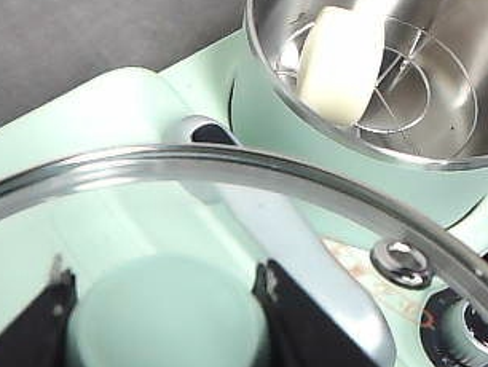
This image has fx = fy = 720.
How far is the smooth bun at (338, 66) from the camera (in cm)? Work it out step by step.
Actual size ≈ 4.0 cm
Edge pixels: (298, 59), (378, 73)
Apparent size = sqrt((378 - 298)^2 + (73 - 59)^2) = 81 px
Distance = focal length * actual size / apparent size = 720 * 4.0 / 81 = 35.6 cm
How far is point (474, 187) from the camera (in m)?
0.335
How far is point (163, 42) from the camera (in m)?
0.521
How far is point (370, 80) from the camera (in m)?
0.361
